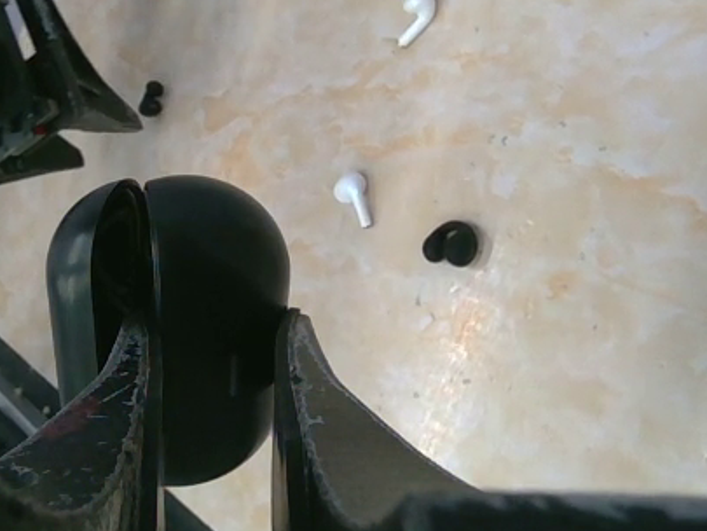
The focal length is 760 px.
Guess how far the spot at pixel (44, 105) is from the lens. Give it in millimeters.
423 mm.

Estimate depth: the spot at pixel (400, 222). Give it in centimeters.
Estimated at 40.1 cm.

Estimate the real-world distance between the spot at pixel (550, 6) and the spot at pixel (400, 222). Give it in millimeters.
Estimated: 126 mm.

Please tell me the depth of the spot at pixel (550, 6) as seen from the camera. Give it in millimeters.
Looks like 364 mm.

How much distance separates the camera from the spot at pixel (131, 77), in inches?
About 22.3 in.

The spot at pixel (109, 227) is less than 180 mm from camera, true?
yes

